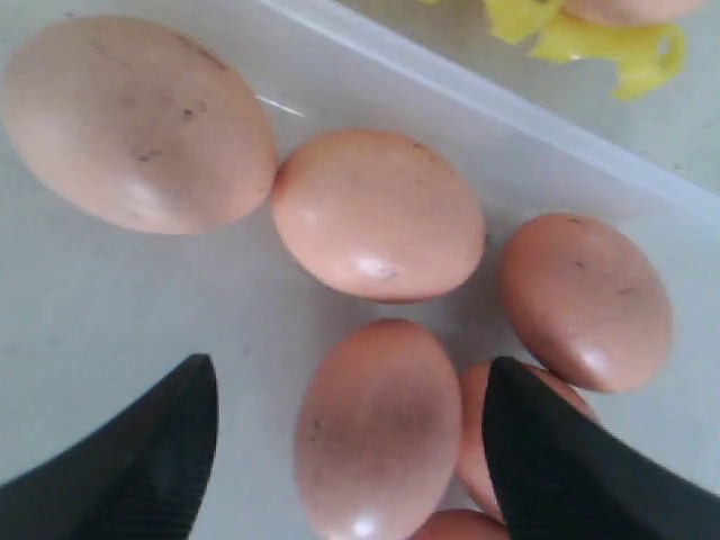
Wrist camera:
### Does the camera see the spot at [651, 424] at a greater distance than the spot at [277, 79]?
yes

